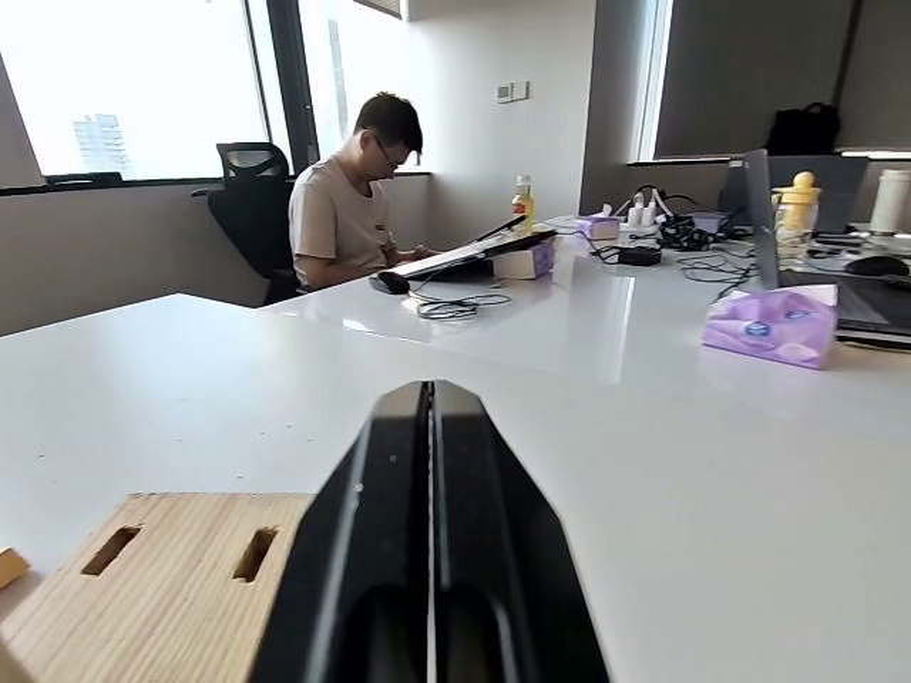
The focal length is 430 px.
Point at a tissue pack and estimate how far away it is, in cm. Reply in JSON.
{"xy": [786, 326], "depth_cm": 47.2}
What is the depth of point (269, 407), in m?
0.430
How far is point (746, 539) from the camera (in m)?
0.255
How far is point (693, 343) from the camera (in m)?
0.543
